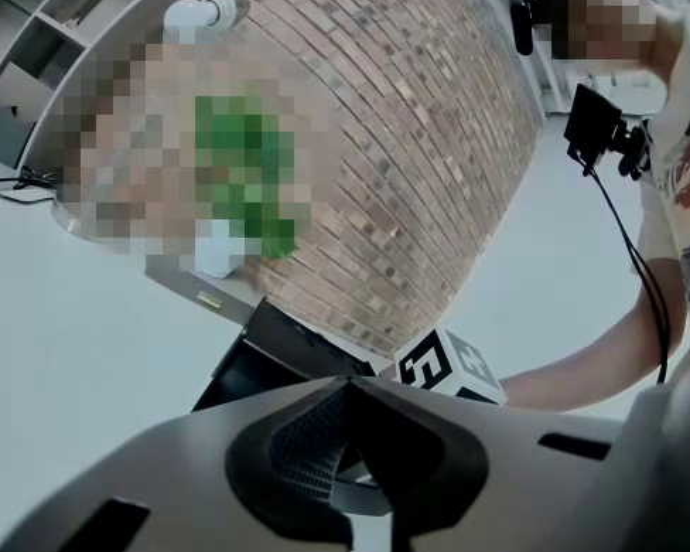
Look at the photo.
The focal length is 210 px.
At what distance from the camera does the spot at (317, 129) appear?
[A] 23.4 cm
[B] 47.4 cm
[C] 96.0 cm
[B] 47.4 cm
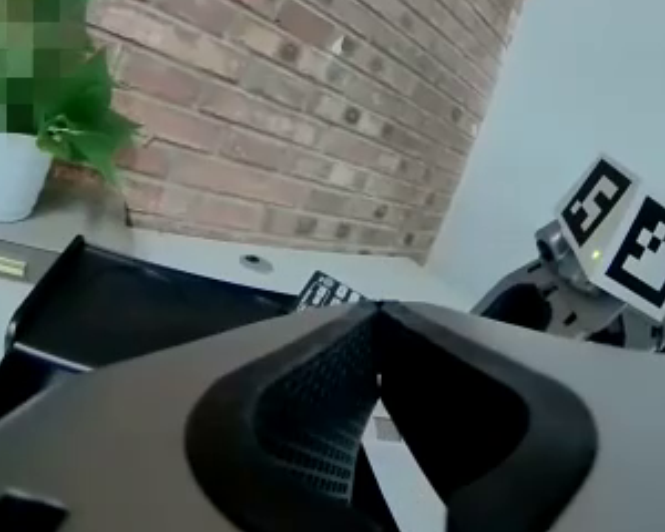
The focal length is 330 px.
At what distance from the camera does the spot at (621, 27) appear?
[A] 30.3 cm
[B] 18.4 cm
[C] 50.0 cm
[C] 50.0 cm
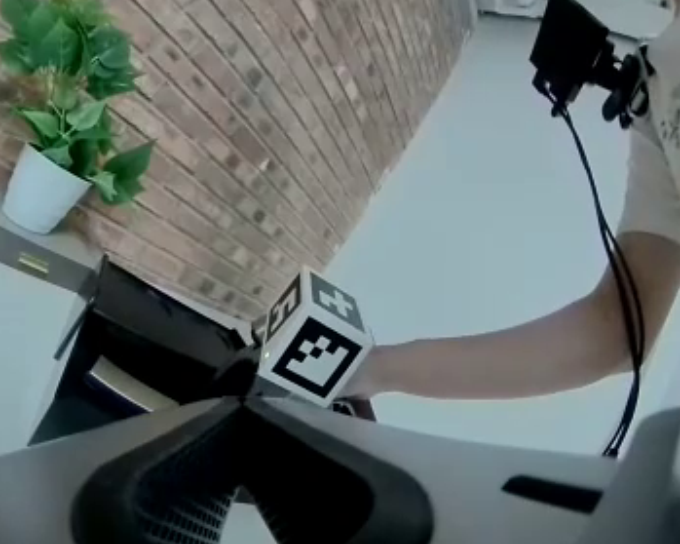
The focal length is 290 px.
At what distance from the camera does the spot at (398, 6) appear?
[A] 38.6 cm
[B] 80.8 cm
[B] 80.8 cm
